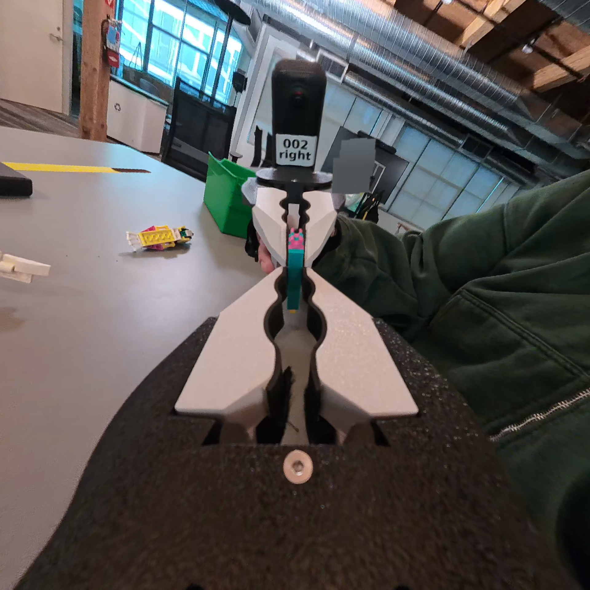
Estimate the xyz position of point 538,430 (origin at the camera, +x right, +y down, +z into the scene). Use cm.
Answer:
(19.5, 10.8, 19.8)

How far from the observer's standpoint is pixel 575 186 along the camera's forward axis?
0.864 feet

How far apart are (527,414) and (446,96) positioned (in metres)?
5.776

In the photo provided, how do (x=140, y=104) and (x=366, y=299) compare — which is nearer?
(x=366, y=299)

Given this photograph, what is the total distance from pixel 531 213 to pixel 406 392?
1.144 ft

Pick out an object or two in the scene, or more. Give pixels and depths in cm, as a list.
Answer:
- slim lego bar [294, 274]: 13.8 cm
- green bin [223, 198]: 45.2 cm
- small yellow-and-pink build [159, 237]: 31.0 cm

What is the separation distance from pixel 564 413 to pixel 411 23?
5.220 m

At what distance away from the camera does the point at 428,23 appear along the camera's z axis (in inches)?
149.75

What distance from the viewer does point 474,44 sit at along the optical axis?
11.750 ft

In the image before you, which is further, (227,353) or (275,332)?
(275,332)

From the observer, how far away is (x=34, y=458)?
0.378 ft

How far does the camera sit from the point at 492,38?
3388 mm

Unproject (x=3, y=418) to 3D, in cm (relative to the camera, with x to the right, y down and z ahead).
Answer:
(-14.4, 6.1, 12.2)

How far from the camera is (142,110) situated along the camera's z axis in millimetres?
3472

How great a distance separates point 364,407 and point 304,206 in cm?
17.1

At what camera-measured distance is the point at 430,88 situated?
164.02 inches

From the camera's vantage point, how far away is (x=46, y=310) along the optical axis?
17.9cm

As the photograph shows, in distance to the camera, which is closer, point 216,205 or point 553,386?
point 553,386
